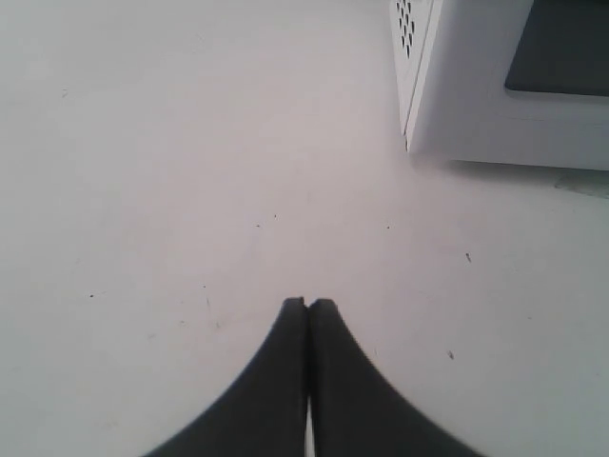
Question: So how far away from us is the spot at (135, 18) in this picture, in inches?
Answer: Roughly 23.4 in.

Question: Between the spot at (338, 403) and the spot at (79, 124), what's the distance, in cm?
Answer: About 40.6 cm, straight-line.

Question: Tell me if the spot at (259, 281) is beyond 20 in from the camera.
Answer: no

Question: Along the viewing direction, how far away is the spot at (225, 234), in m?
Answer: Roughly 0.316 m from the viewpoint.

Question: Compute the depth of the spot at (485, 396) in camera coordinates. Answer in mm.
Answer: Its depth is about 237 mm.

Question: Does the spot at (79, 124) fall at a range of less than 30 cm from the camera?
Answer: no

